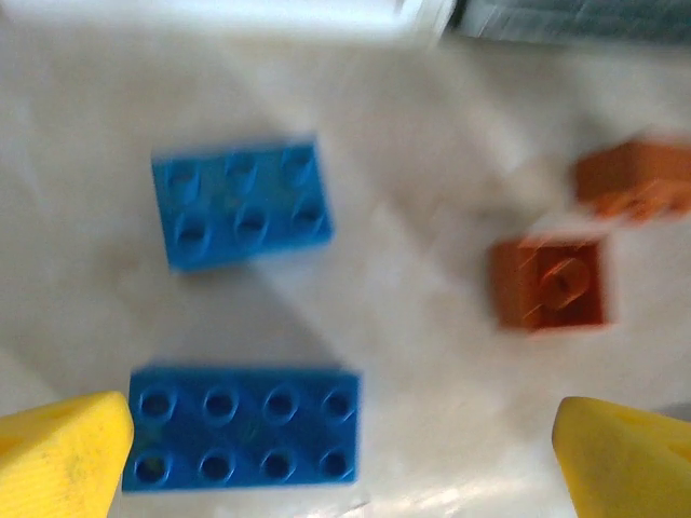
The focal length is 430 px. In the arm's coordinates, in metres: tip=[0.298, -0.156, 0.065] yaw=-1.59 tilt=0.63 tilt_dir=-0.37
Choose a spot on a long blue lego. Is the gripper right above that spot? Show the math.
Long blue lego: at (242, 430)
Spot straight below the gripper: (320, 398)
Offset right in the image ≈ -0.021 m
Offset up in the image ≈ -0.007 m
Image right, in the arm's axes = (cos(yaw), sin(yaw)) = (cos(-1.59), sin(-1.59)) = (-0.019, -1.000)
Image up, in the arm's axes = (-sin(yaw), cos(yaw)) = (1.000, -0.019)
Move = offset right * image right + offset up * image up = -0.021 * (-0.019, -1.000) + (-0.007) * (1.000, -0.019) = (-0.007, 0.021) m
Target = tip + move = (0.298, -0.156) + (-0.007, 0.021) = (0.291, -0.135) m
Distance to move = sqrt((-0.007)^2 + 0.021^2) = 0.022 m
Lined up (within 0.02 m)? 0.022 >= 0.02, so no
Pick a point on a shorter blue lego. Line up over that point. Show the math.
Shorter blue lego: at (240, 202)
Spot straight below the gripper: (320, 398)
Offset right in the image ≈ -0.024 m
Offset up in the image ≈ 0.054 m
Image right, in the arm's axes = (cos(yaw), sin(yaw)) = (cos(-1.59), sin(-1.59)) = (-0.019, -1.000)
Image up, in the arm's axes = (-sin(yaw), cos(yaw)) = (1.000, -0.019)
Move = offset right * image right + offset up * image up = -0.024 * (-0.019, -1.000) + 0.054 * (1.000, -0.019) = (0.054, 0.023) m
Target = tip + move = (0.298, -0.156) + (0.054, 0.023) = (0.352, -0.133) m
Distance to move = sqrt(0.054^2 + 0.023^2) = 0.059 m
Lined up before moving (within 0.02 m)? 0.059 >= 0.02, so no
